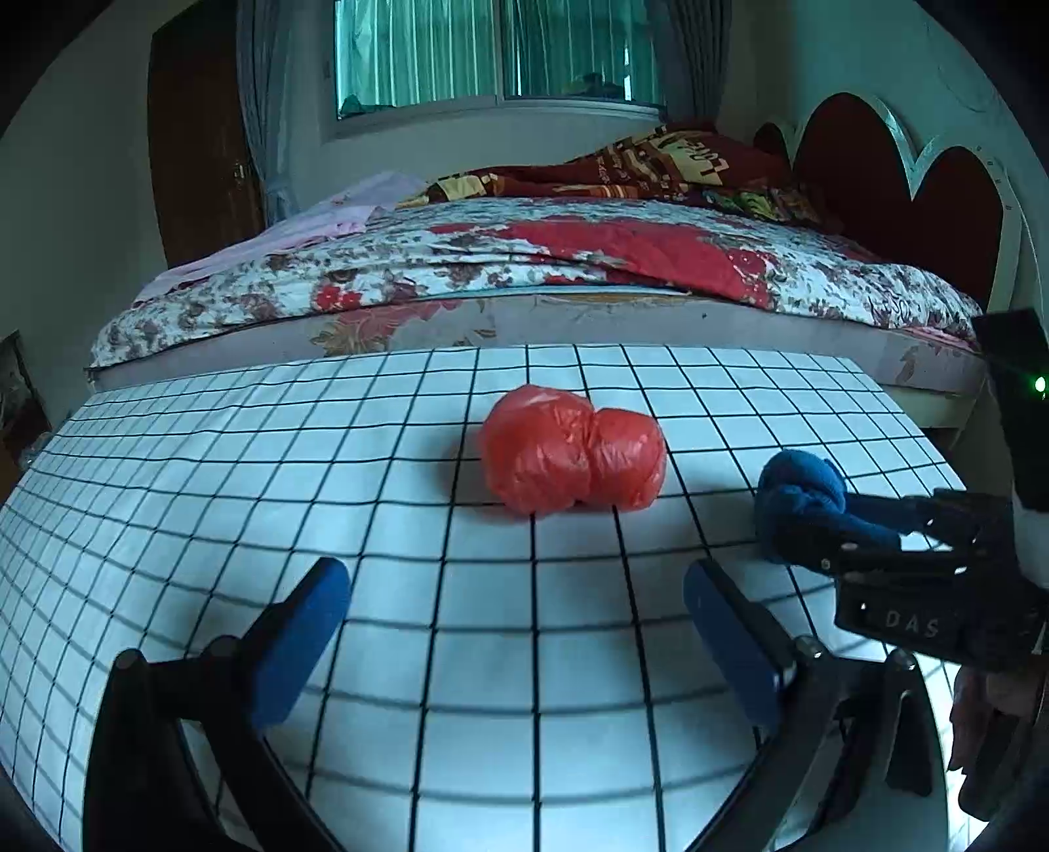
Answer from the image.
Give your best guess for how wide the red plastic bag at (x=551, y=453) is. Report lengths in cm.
5.7
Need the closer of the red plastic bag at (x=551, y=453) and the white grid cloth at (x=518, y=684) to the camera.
white grid cloth
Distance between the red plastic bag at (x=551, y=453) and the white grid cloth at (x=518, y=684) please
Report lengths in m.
0.102
